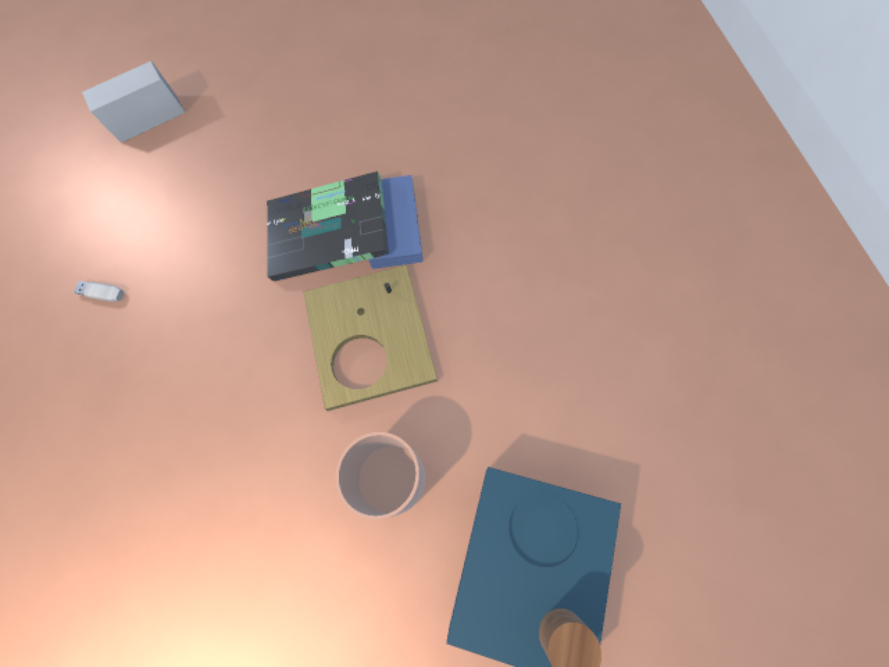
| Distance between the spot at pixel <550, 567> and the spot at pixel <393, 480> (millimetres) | 134 |
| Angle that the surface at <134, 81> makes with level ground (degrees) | 1 |
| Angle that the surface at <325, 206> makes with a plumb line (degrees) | 80 |
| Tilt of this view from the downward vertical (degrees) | 20 |
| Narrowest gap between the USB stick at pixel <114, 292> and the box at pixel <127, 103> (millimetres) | 163 |
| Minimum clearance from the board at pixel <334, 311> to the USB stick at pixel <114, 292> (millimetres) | 173 |
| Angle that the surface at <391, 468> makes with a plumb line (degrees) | 90 |
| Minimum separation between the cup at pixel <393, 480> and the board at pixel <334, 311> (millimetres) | 39 |
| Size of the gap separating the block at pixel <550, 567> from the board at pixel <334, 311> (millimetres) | 83 |
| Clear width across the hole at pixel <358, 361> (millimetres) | 48 |
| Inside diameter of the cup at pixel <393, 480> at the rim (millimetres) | 53 |
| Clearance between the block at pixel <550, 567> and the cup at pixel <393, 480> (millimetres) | 43 |
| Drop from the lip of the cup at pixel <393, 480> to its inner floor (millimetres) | 58 |
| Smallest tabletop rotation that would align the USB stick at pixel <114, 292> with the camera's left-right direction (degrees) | 12 |
